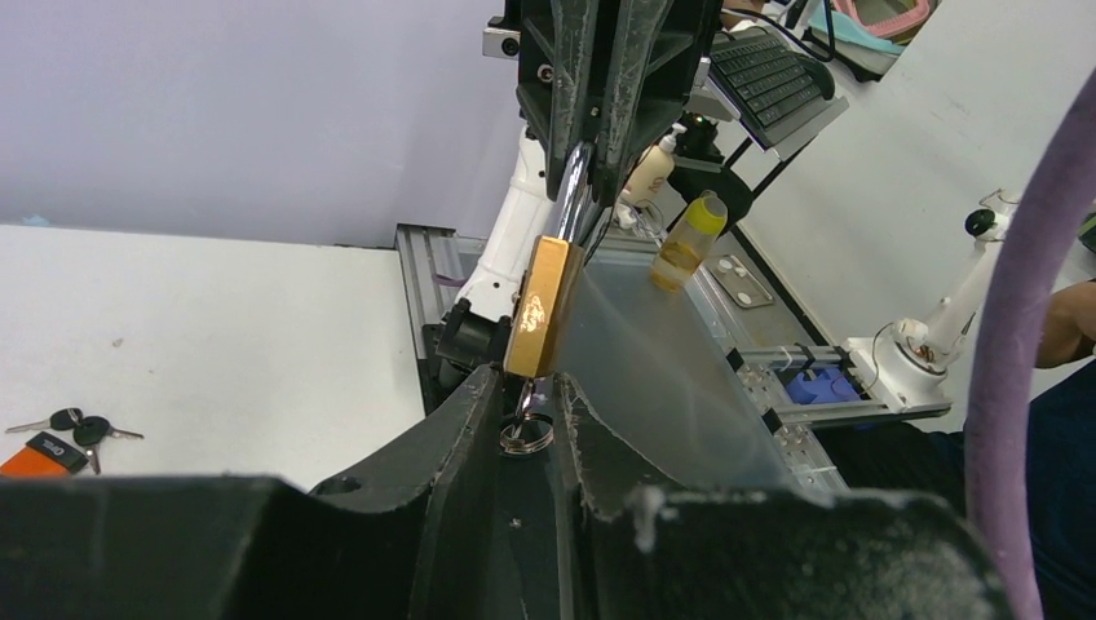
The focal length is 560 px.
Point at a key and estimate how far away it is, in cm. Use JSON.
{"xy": [66, 419], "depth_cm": 51.8}
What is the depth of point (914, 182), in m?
2.149
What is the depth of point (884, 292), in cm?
224.0
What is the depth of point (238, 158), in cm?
71.8
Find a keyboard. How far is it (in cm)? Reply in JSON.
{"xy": [759, 74], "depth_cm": 73.2}
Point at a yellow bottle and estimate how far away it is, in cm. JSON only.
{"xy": [698, 229], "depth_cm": 91.8}
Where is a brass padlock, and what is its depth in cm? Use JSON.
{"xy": [553, 306], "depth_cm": 12.3}
